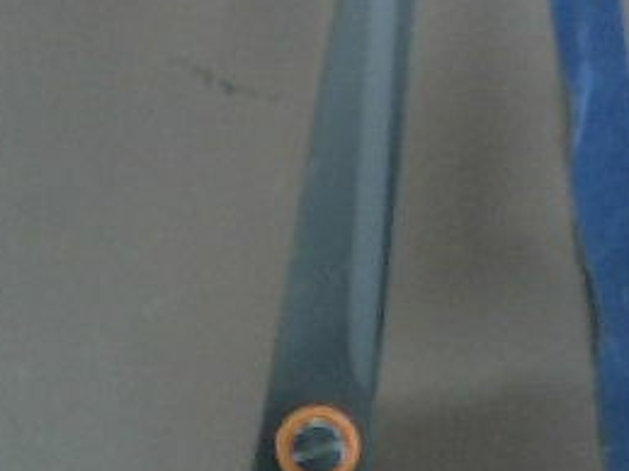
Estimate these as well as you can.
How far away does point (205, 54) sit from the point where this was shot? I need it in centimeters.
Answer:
16.3 centimeters
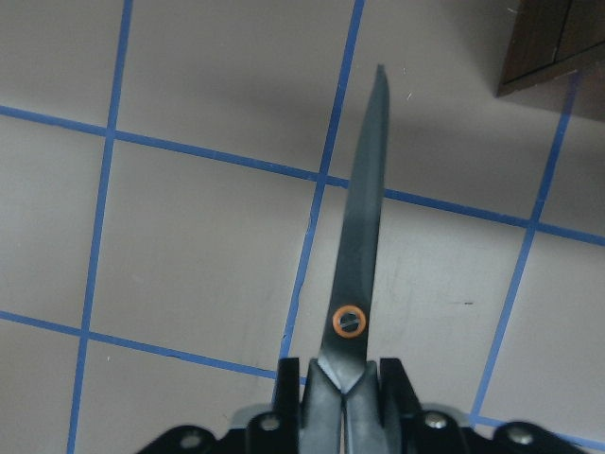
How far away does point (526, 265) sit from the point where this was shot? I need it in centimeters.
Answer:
49.1 centimeters
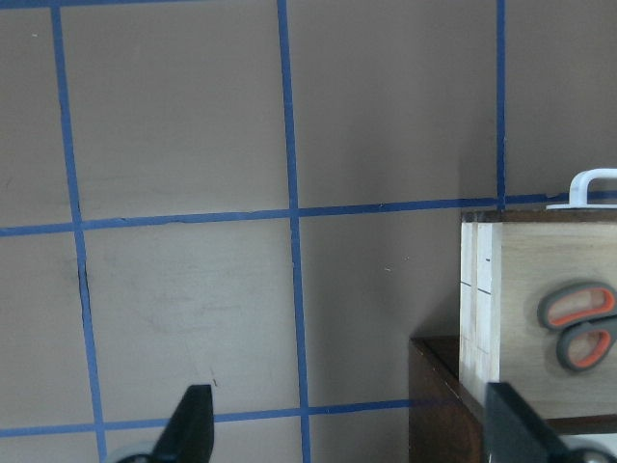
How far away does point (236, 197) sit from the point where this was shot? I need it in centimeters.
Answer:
50.4 centimeters
